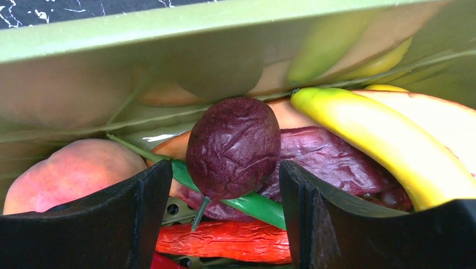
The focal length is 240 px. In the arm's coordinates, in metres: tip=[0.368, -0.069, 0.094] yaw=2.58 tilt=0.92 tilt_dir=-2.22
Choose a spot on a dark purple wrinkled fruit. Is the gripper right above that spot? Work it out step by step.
Dark purple wrinkled fruit: at (233, 143)
Spot straight below the gripper: (224, 164)
Gap right in the picture ≈ 0.002 m
Gap up in the picture ≈ 0.013 m
Picture right, in the arm's axes = (cos(yaw), sin(yaw)) = (cos(2.58), sin(2.58)) = (-0.846, 0.533)
Picture up, in the arm's axes = (-sin(yaw), cos(yaw)) = (-0.533, -0.846)
Move = gap right × picture right + gap up × picture up = 0.002 × (-0.846, 0.533) + 0.013 × (-0.533, -0.846) = (-0.009, -0.010) m
Target = tip + move = (0.368, -0.069) + (-0.009, -0.010) = (0.359, -0.079) m
Length of the move = √((-0.009)² + (-0.010)²) = 0.013 m
Lined up (within 0.02 m)? 0.013 < 0.02, so yes
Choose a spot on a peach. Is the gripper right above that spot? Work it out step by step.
Peach: at (67, 171)
Spot straight below the gripper: (224, 164)
Gap right in the picture ≈ -0.087 m
Gap up in the picture ≈ -0.001 m
Picture right, in the arm's axes = (cos(yaw), sin(yaw)) = (cos(2.58), sin(2.58)) = (-0.846, 0.533)
Picture up, in the arm's axes = (-sin(yaw), cos(yaw)) = (-0.533, -0.846)
Move = gap right × picture right + gap up × picture up = -0.087 × (-0.846, 0.533) + (-0.001) × (-0.533, -0.846) = (0.074, -0.046) m
Target = tip + move = (0.368, -0.069) + (0.074, -0.046) = (0.442, -0.115) m
Length of the move = √(0.074² + (-0.046)²) = 0.087 m
Lined up (within 0.02 m)? 0.087 ≥ 0.02, so no
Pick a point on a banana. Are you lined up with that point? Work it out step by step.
Banana: at (381, 140)
Spot straight below the gripper: (224, 164)
Gap right in the picture ≈ 0.090 m
Gap up in the picture ≈ 0.015 m
Picture right, in the arm's axes = (cos(yaw), sin(yaw)) = (cos(2.58), sin(2.58)) = (-0.846, 0.533)
Picture up, in the arm's axes = (-sin(yaw), cos(yaw)) = (-0.533, -0.846)
Move = gap right × picture right + gap up × picture up = 0.090 × (-0.846, 0.533) + 0.015 × (-0.533, -0.846) = (-0.084, 0.035) m
Target = tip + move = (0.368, -0.069) + (-0.084, 0.035) = (0.284, -0.034) m
Length of the move = √((-0.084)² + 0.035²) = 0.091 m
Lined up (within 0.02 m)? 0.091 ≥ 0.02, so no
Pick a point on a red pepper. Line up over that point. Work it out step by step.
Red pepper: at (224, 242)
Spot straight below the gripper: (224, 164)
Gap right in the picture ≈ 0.003 m
Gap up in the picture ≈ -0.061 m
Picture right, in the arm's axes = (cos(yaw), sin(yaw)) = (cos(2.58), sin(2.58)) = (-0.846, 0.533)
Picture up, in the arm's axes = (-sin(yaw), cos(yaw)) = (-0.533, -0.846)
Move = gap right × picture right + gap up × picture up = 0.003 × (-0.846, 0.533) + (-0.061) × (-0.533, -0.846) = (0.030, 0.053) m
Target = tip + move = (0.368, -0.069) + (0.030, 0.053) = (0.398, -0.016) m
Length of the move = √(0.030² + 0.053²) = 0.061 m
Already lined up (within 0.02 m)? 0.061 ≥ 0.02, so no
